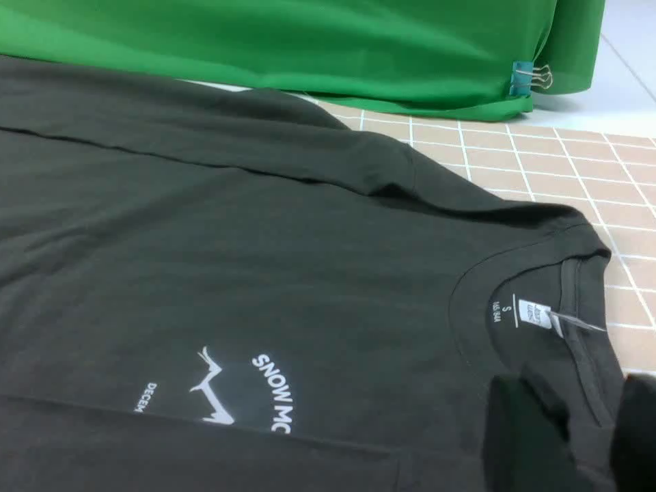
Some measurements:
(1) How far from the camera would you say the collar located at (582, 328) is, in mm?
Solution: 375
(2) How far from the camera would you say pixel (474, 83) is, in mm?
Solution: 634
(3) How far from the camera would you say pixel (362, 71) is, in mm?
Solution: 642
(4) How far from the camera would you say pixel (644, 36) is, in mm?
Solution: 998
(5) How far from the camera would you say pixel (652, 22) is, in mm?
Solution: 1078
